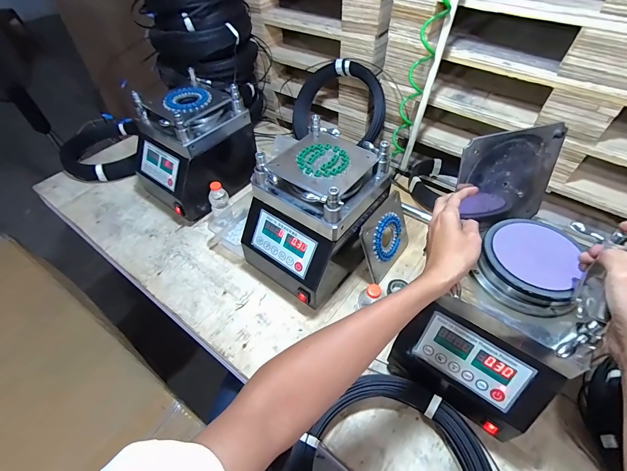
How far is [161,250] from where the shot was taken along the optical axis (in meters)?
0.854

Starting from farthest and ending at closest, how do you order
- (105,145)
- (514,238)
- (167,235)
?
1. (105,145)
2. (167,235)
3. (514,238)

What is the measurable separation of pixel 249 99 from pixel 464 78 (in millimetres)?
751

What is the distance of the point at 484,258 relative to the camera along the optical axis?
492 millimetres

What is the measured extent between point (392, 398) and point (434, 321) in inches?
7.59

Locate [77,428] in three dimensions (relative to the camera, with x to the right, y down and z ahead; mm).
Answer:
(-666, 544, 895)

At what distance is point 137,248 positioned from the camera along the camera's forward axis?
860 mm

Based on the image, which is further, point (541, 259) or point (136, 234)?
point (136, 234)

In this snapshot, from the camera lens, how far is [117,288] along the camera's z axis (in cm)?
175.8

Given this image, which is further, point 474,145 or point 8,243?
point 8,243

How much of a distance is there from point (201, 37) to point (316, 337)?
40.65 inches

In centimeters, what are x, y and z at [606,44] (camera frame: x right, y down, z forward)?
(59.9, -39.1, 64.8)

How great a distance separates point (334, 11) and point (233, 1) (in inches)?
13.79

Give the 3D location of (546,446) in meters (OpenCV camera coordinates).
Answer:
(0.400, 0.363, 0.545)

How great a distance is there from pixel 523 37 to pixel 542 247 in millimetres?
734

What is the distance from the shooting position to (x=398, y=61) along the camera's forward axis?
3.020 feet

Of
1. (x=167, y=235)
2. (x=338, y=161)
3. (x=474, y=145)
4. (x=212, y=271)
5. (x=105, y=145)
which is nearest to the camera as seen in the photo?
(x=474, y=145)

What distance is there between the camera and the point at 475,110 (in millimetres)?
894

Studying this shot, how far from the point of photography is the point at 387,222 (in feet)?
2.398

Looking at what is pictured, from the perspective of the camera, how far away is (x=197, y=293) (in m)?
0.766

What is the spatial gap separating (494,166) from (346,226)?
0.851 ft

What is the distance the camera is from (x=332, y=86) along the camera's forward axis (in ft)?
3.999
